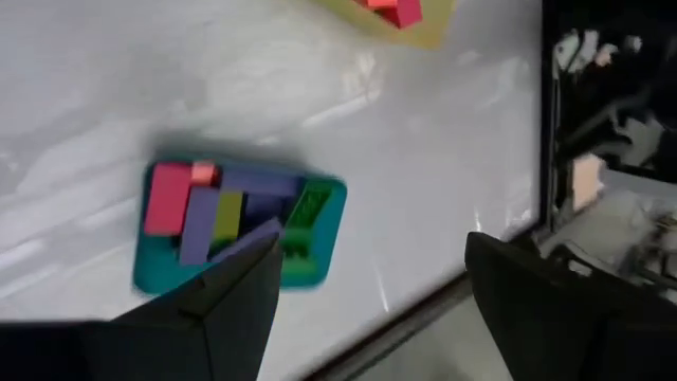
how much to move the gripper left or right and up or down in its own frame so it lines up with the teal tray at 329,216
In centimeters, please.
Move 1.9cm left and 9.9cm down.

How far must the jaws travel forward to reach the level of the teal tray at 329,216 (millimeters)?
Still 241mm.

